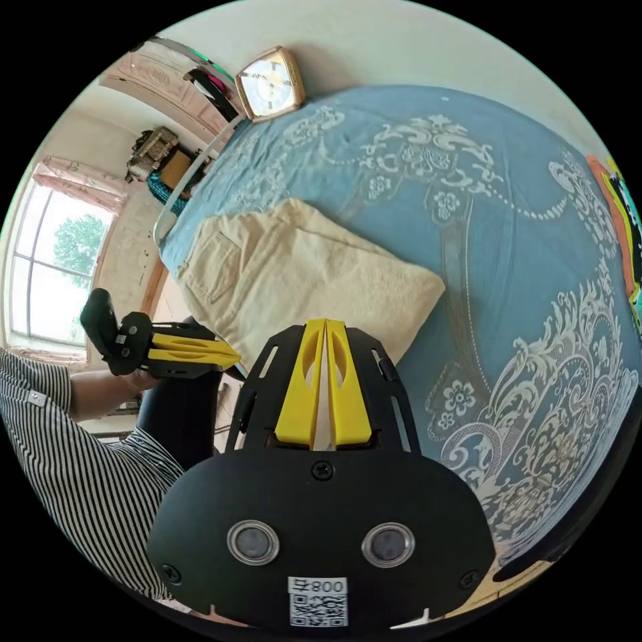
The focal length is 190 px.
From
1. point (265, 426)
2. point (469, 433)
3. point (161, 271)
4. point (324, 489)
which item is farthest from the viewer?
point (161, 271)

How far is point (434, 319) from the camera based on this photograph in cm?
23.0

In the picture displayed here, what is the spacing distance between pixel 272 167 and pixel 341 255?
476 mm

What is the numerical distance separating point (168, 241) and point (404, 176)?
3.737ft

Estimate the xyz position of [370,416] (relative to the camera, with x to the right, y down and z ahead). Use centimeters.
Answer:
(1.8, 3.4, 6.6)

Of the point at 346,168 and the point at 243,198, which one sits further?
the point at 243,198

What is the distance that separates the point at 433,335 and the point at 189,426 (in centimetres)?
60.2

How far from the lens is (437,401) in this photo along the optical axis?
0.212 m

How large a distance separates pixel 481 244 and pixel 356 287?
0.214 m

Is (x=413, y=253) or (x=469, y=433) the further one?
(x=413, y=253)

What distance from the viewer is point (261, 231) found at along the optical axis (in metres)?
0.390

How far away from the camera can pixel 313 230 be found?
1.080ft

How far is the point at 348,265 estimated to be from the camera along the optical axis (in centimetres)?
28.9

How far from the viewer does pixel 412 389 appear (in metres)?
0.229

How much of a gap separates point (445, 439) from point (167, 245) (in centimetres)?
131.8

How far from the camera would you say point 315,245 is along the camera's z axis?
0.322m

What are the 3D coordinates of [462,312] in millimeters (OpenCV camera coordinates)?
(189, -19, 214)

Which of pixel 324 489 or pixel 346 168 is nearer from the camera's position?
pixel 324 489

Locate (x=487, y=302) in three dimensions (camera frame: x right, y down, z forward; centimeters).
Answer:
(22.8, -3.4, 20.0)

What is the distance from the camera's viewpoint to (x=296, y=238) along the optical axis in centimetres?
34.5

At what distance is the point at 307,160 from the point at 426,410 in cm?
62.9

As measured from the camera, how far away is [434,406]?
213 millimetres

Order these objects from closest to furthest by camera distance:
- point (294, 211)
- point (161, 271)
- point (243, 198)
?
point (294, 211) → point (243, 198) → point (161, 271)
